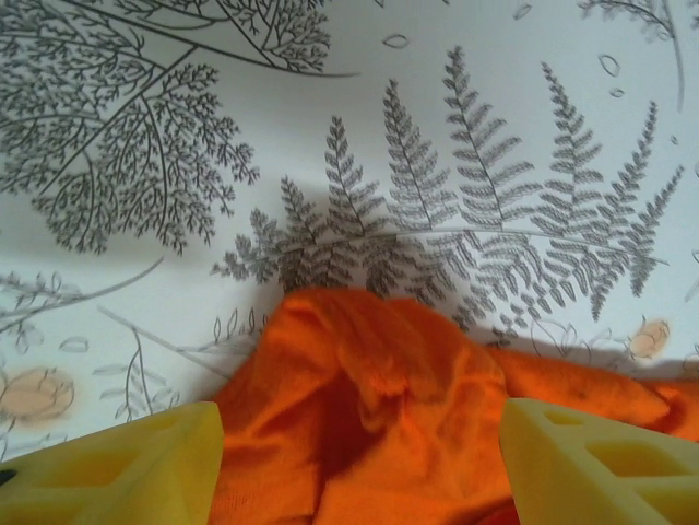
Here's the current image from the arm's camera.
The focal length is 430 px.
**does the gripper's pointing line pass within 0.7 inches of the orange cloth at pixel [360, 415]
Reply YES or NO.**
YES

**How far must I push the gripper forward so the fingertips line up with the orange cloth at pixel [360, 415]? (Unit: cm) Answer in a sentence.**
The approach-axis offset between the TCP and the orange cloth at pixel [360, 415] is 0.8 centimeters.

